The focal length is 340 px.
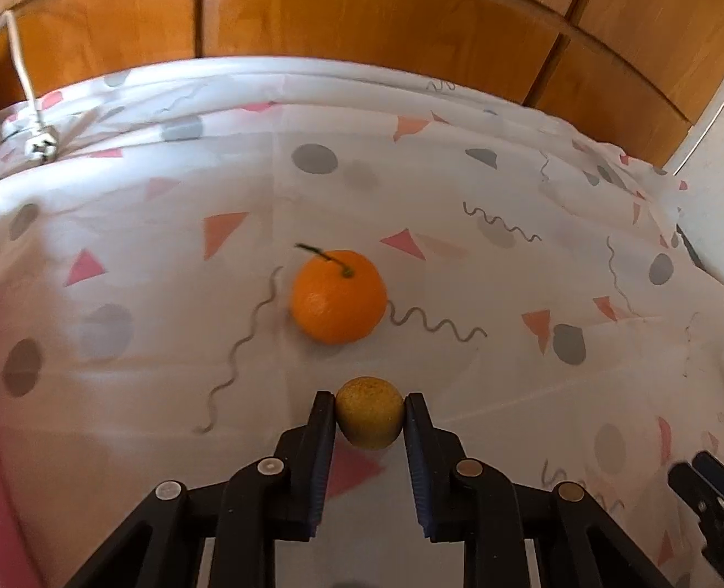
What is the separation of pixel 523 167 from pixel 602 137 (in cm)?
28.8

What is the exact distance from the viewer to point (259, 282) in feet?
0.51

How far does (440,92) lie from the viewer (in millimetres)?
307

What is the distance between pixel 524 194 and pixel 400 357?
185 millimetres

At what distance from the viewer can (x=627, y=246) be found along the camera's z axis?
0.714 ft

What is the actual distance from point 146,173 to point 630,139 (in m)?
0.62

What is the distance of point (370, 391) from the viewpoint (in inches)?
4.19

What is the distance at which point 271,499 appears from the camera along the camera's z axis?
6.4cm

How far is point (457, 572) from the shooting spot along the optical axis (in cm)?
9.8

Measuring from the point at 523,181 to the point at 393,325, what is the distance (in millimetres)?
186

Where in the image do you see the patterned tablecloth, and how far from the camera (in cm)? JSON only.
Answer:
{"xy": [480, 193], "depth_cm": 23.8}

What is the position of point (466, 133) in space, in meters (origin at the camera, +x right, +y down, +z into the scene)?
(0.083, -0.130, 0.241)

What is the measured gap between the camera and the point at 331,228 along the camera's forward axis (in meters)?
0.19

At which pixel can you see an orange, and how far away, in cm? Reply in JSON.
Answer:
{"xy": [339, 295], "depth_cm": 13.0}

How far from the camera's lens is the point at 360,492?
0.372 feet

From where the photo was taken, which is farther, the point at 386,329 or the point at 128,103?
the point at 128,103

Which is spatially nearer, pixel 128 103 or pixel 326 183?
pixel 326 183

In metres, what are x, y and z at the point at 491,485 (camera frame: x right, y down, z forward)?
(0.029, 0.043, 0.063)

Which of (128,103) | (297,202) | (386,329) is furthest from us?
(128,103)

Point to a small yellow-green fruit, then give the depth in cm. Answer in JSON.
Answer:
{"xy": [370, 412], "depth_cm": 10.2}
